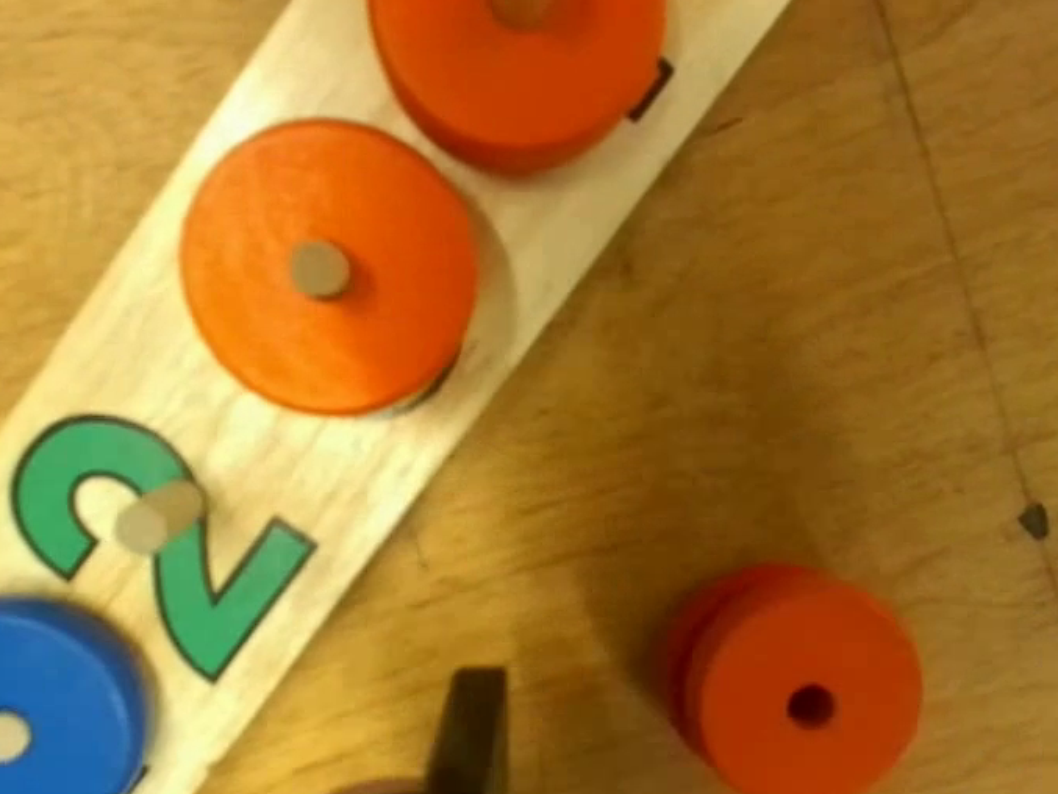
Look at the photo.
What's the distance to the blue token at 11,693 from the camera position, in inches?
About 6.5 in from the camera.

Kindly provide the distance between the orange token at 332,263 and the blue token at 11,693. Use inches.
About 3.1 in apart.

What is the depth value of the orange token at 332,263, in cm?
Maybe 13.9 cm.

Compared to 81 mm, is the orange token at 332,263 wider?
No.

